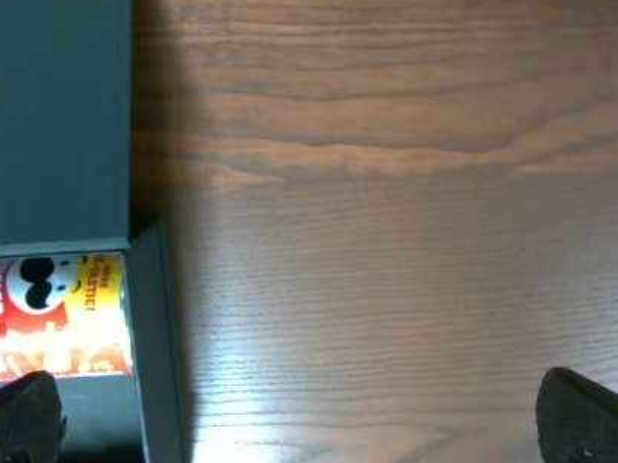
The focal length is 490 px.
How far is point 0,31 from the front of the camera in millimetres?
227

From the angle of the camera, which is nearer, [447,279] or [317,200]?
[317,200]

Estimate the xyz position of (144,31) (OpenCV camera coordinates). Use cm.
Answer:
(-9.1, -11.1, 26.6)

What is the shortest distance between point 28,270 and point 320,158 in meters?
0.166

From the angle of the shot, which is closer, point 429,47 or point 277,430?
point 429,47

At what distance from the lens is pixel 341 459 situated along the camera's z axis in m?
0.335

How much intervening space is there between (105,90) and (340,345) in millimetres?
203

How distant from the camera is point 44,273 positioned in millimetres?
229

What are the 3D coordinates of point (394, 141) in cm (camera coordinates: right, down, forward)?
(5.1, -5.4, 29.5)

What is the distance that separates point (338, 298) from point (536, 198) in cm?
14.0

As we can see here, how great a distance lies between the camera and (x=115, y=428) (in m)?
0.306

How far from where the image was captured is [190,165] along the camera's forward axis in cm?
28.3

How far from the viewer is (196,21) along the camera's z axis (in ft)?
0.880

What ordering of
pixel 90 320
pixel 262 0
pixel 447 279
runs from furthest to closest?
pixel 447 279
pixel 262 0
pixel 90 320

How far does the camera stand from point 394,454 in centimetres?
33.9

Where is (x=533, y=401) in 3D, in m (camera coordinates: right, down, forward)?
(0.154, 0.117, 0.343)

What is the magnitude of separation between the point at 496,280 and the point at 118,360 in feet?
0.760

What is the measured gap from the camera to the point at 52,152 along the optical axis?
0.212 m

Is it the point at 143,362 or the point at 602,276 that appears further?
the point at 602,276

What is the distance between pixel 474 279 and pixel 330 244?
3.82 inches

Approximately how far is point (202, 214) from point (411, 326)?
0.151 meters

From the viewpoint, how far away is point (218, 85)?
10.89 inches

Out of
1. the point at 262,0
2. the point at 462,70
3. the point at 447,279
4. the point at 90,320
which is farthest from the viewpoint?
the point at 447,279
